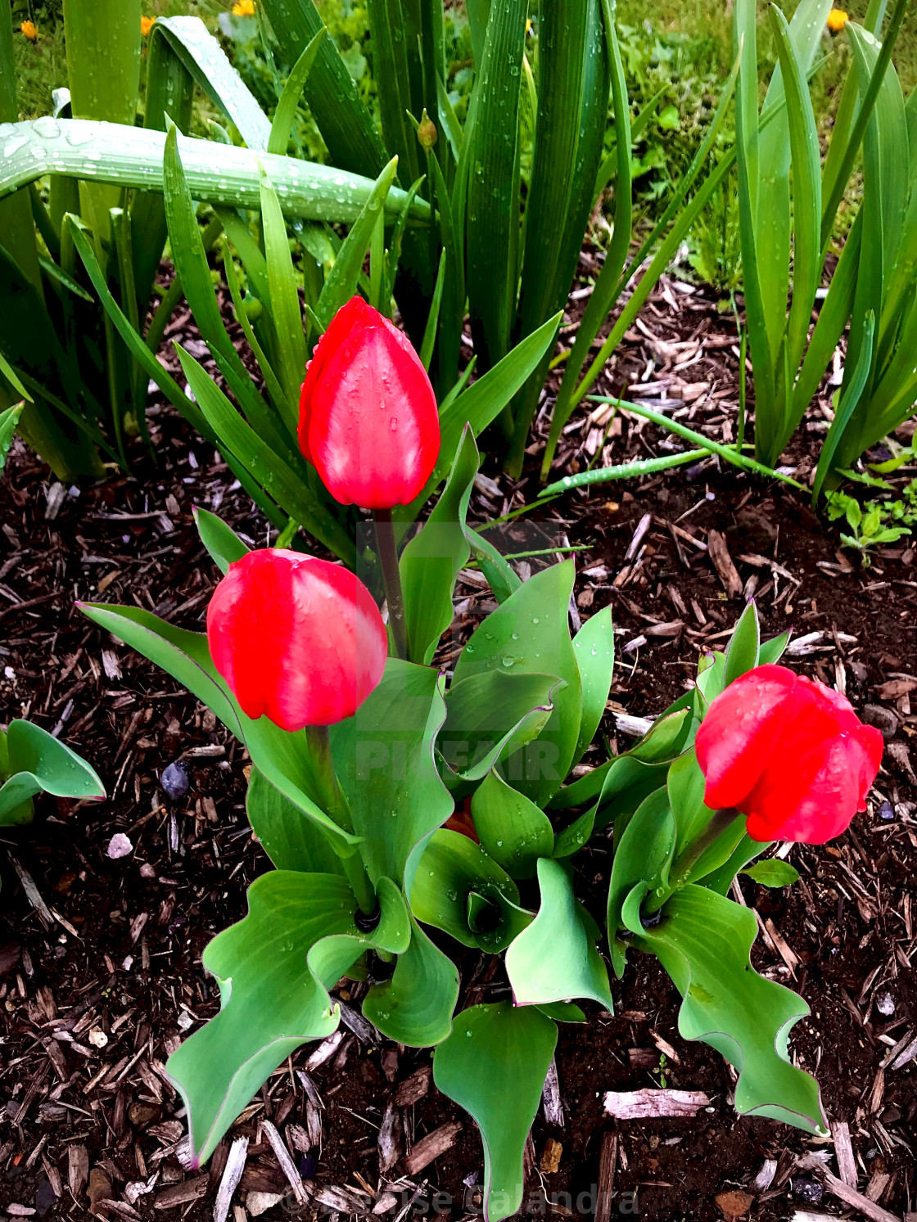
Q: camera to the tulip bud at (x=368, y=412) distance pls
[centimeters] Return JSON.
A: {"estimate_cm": 36.0}
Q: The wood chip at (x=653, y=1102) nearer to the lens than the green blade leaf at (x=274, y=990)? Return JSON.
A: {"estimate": false}
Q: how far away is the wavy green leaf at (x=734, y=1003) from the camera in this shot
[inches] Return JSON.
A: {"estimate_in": 15.3}
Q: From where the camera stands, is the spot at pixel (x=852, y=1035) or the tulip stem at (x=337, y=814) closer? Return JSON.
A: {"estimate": "tulip stem at (x=337, y=814)"}
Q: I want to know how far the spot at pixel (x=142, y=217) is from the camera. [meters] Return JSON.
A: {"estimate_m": 0.559}
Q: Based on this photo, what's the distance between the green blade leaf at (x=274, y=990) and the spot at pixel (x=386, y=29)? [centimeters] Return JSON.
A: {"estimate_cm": 40.6}
